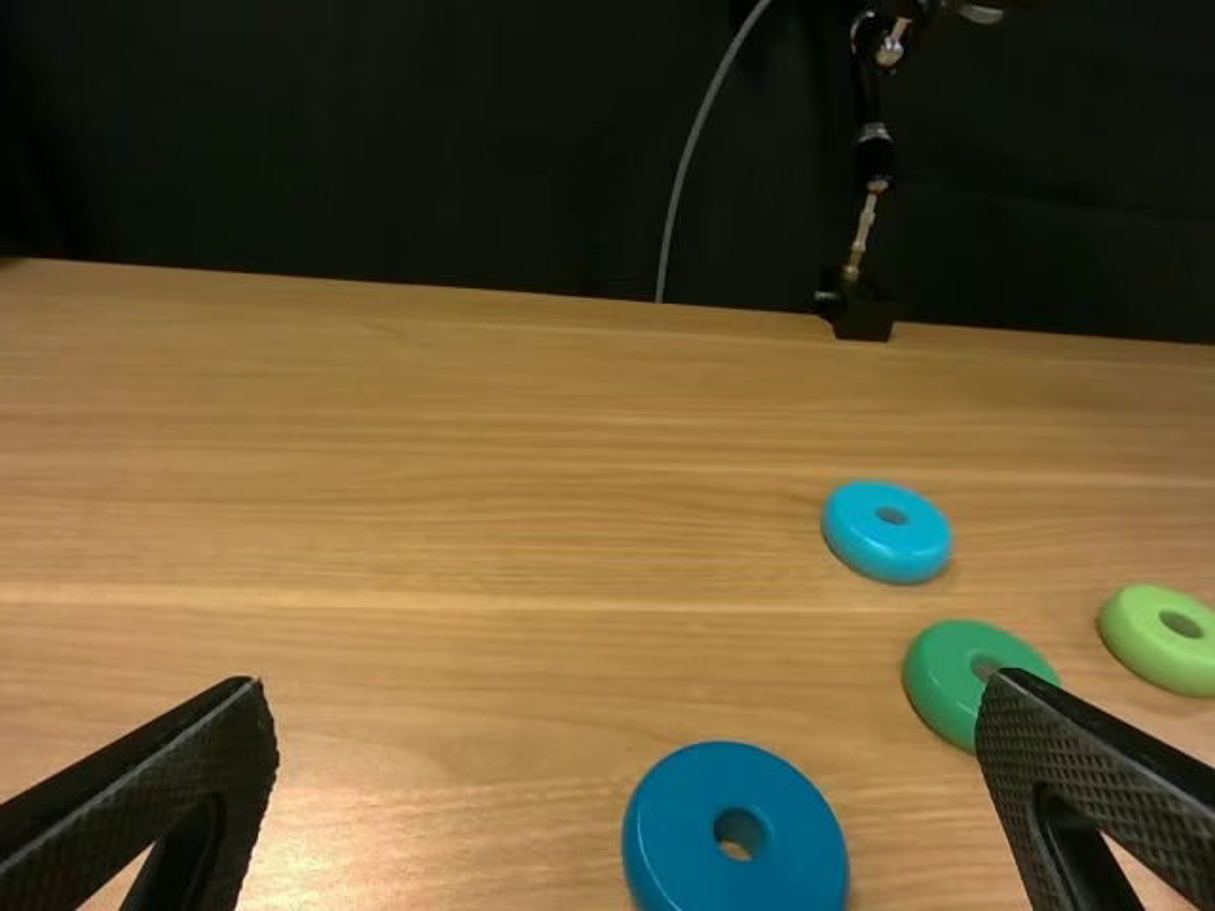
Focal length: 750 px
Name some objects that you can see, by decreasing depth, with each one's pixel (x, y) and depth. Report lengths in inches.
light blue ring: [885, 532]; 13.6 in
green ring: [1166, 636]; 12.0 in
green ring: [944, 686]; 10.6 in
dark blue ring: [712, 826]; 8.4 in

